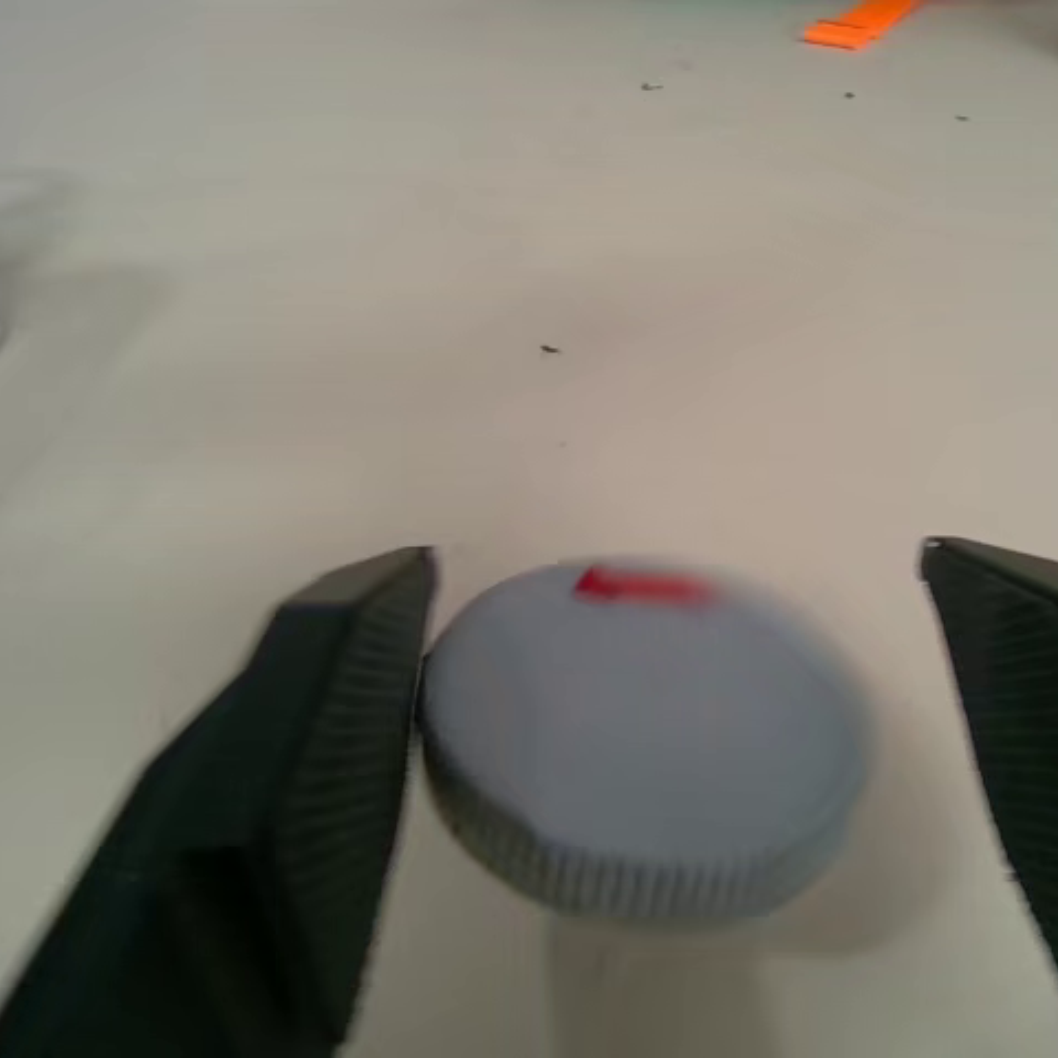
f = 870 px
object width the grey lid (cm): 4.4
